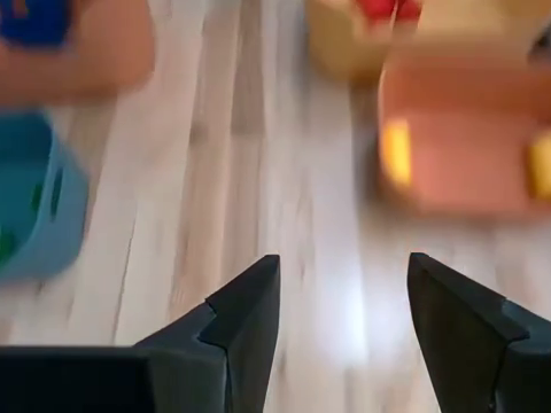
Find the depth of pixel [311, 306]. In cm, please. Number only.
32.9
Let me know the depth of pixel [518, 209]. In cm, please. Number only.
30.3
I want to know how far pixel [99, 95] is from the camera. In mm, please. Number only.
435
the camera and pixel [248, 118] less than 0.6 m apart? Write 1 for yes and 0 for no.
1
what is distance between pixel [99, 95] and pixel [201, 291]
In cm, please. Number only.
25.8
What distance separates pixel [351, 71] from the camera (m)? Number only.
0.408
